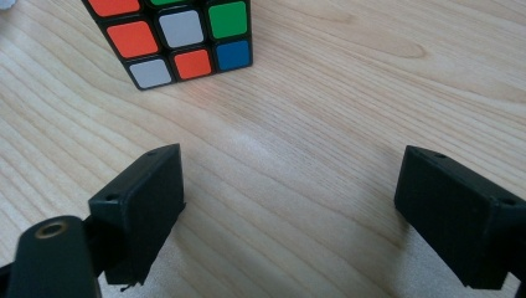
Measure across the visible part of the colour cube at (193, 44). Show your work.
Physical size ≈ 5.5 cm
Endpoints: (111, 44), (251, 44)
Size in pixels = 251 − 111 = 140 px
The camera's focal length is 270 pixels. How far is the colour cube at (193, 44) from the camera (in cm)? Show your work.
Depth = focal length × physical size / size in pixels = 270 × 5.5 / 140 = 10.6 cm
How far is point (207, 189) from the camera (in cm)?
10.3
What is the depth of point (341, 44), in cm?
13.9
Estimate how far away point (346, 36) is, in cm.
14.2
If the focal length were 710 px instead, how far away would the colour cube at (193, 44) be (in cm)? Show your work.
Depth = focal length × physical size / size in pixels = 710 × 5.5 / 140 = 27.9 cm
